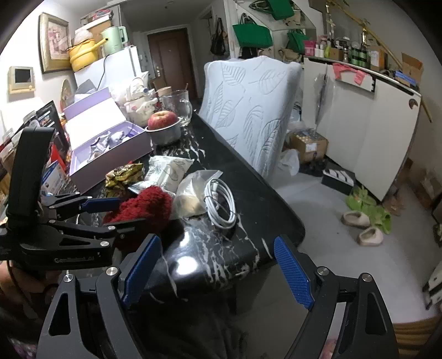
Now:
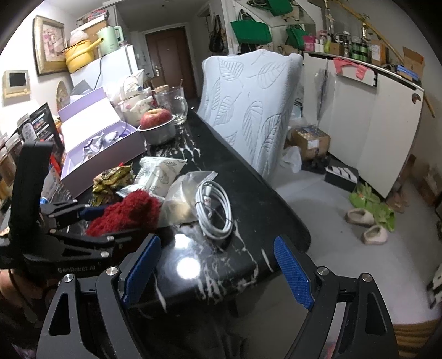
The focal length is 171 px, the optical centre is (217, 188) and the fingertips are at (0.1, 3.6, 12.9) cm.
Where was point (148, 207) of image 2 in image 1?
[163, 201]
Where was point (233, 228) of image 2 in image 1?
[236, 220]
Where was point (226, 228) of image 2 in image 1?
[231, 219]
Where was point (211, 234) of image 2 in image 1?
[219, 224]
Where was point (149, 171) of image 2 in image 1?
[160, 169]
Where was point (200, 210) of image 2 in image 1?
[209, 203]
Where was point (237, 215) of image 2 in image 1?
[240, 209]
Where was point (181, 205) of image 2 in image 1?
[192, 199]
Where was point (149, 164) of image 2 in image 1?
[159, 162]
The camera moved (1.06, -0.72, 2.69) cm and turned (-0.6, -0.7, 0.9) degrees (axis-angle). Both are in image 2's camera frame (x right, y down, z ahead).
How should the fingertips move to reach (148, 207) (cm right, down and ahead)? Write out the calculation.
Match in image 1: (163, 201)
Lens distortion: too large to triangulate
Estimated depth ≈ 17.8 cm
Right of the camera ≈ -7.7 cm
Down from the camera ≈ 2.1 cm
From the fingertips = (right, down, depth) - fingertips = (-7.7, 2.1, 17.8) - (0.1, 3.6, 12.9) = (-7.8, -1.5, 4.9) cm
Between the fingers? no
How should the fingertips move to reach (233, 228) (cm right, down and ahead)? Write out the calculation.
Match in image 1: (236, 220)
Lens distortion: small
With the camera's turn undone = (236, 220) rotated by (0.6, 0.7, -0.9) degrees = (239, 218)
Parallax in y = 218 - 228 = -10 px
Pixels from centre = 218 - 188 = 30 px
Depth = (focal length × move down - pixels from centre × move ahead) / parallax = (171 × (-0.72) - 30 × 2.69) / (-10) = (-123.12 - 80.7) / (-10) = -203.82 / (-10) = 20.4 cm
Right of the camera = (x - centre x) × depth / focal length = (233 - 217) × 20.4 / 171 = 1.9 cm
Down from the camera = (y - centre y) × depth / focal length = (228 - 188) × 20.4 / 171 = 4.8 cm
From the fingertips = (right, down, depth) - fingertips = (1.9, 4.8, 20.4) - (0.1, 3.6, 12.9) = (1.8, 1.2, 7.5) cm
Between the fingers? no
